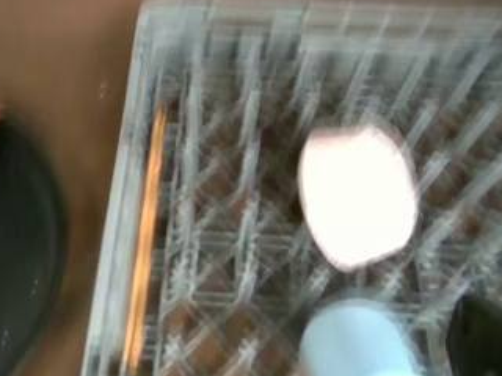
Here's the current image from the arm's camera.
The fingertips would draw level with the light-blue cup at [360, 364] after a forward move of 6 in.
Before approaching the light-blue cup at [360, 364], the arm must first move 4 in to the right and 8 in down.
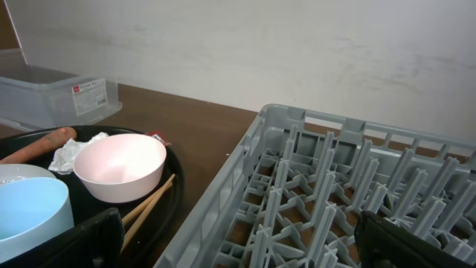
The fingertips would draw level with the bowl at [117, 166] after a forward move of 10 in.
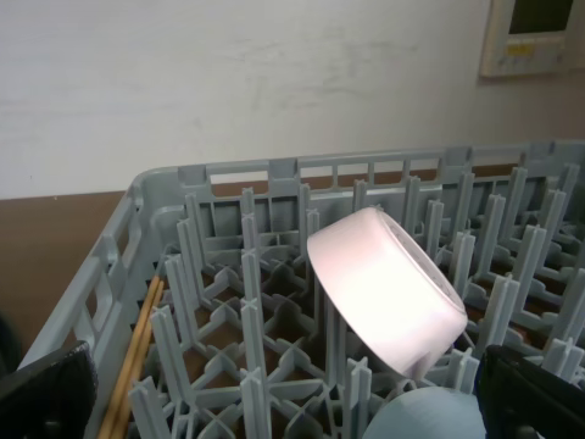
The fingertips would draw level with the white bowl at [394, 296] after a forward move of 4 in.
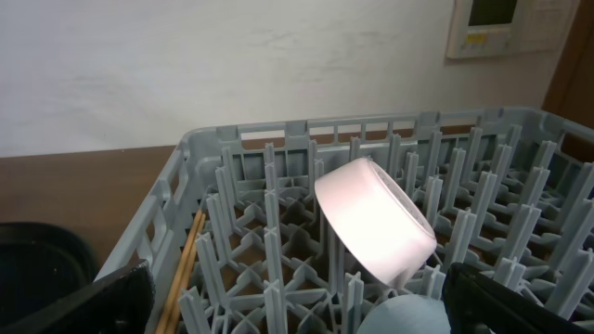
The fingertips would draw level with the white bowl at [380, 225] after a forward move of 4 in.
